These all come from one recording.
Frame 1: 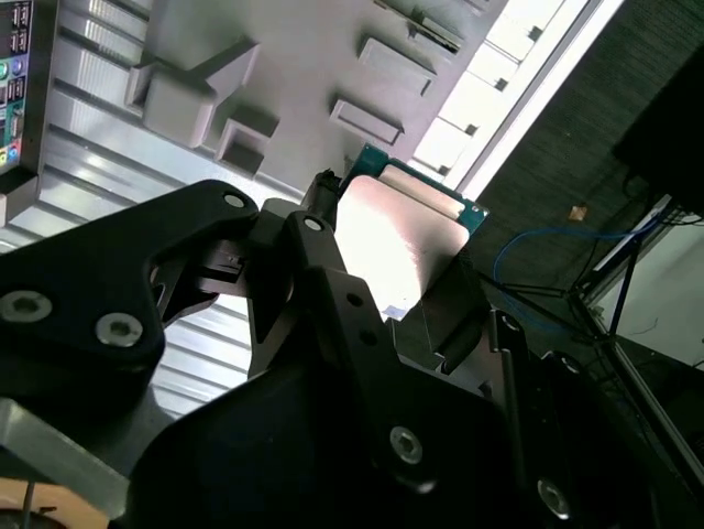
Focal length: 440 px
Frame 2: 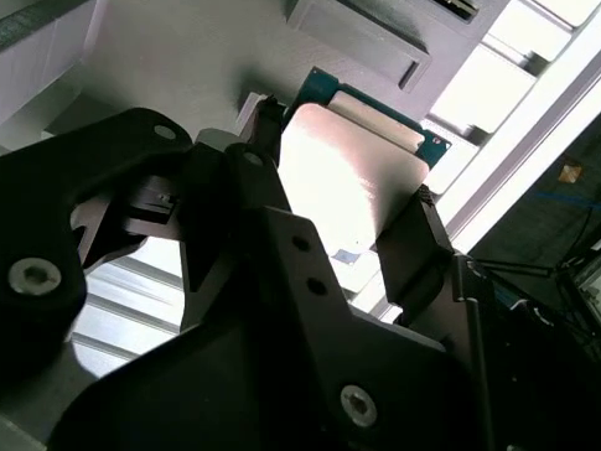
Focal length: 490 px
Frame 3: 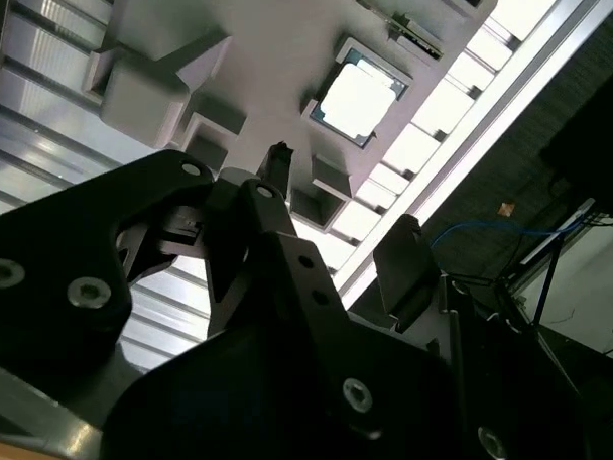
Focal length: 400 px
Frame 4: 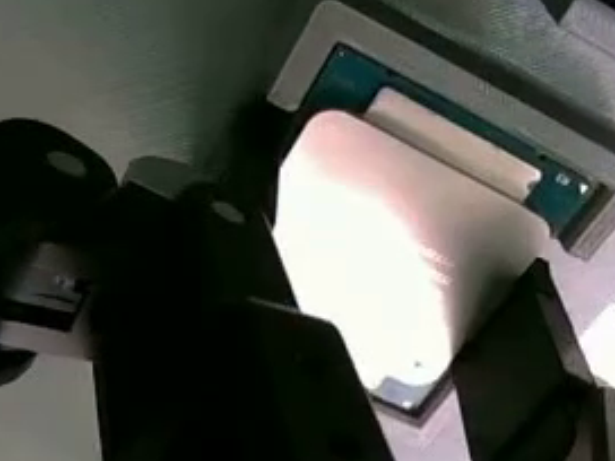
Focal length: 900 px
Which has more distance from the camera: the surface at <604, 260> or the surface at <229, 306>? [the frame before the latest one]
Of the surface at <229, 306> and the surface at <604, 260>, the camera is farther from the surface at <604, 260>.
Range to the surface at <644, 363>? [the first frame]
The camera depth at the surface at <644, 363> is 1533 mm.
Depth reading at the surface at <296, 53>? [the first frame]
Measured from the camera, the surface at <296, 53> is 315 mm away.
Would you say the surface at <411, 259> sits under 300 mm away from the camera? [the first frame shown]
Yes
